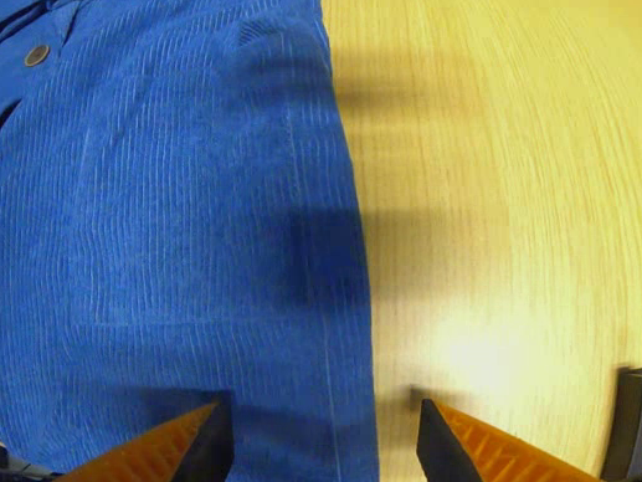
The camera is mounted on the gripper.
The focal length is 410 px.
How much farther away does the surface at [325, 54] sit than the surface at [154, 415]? 3.4cm
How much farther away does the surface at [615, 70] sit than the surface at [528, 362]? 2.7cm
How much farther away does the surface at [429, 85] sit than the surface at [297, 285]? 2.5cm
